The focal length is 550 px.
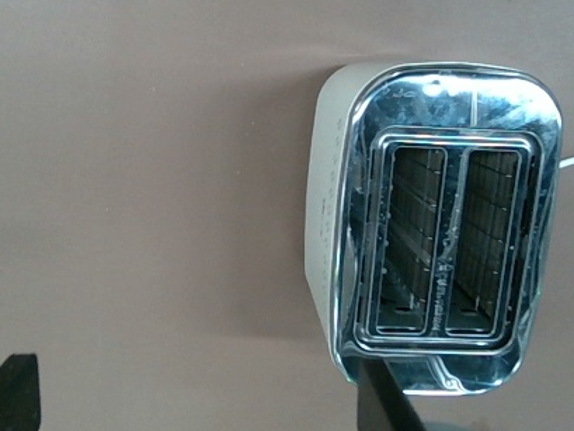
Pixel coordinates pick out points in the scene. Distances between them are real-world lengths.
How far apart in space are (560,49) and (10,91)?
21.61 inches

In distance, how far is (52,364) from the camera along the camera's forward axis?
23.44 inches

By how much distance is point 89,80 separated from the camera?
0.513 metres

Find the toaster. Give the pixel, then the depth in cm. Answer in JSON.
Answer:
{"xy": [437, 228], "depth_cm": 40.2}

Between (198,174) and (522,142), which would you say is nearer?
(522,142)

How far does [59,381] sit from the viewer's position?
602mm

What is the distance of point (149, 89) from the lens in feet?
1.710

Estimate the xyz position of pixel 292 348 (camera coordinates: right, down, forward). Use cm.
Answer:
(0.5, 14.6, 61.7)

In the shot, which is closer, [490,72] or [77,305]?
[490,72]

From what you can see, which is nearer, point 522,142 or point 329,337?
point 522,142

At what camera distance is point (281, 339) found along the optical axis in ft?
2.008

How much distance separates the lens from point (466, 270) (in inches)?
18.60

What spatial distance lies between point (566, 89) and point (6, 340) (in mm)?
647

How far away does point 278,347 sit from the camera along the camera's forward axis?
0.615m

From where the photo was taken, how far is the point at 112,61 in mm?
510

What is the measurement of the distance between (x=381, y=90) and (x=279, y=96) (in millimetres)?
188

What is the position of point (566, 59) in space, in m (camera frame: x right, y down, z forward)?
(0.278, -0.156, 0.554)

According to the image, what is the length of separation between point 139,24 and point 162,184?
0.160m
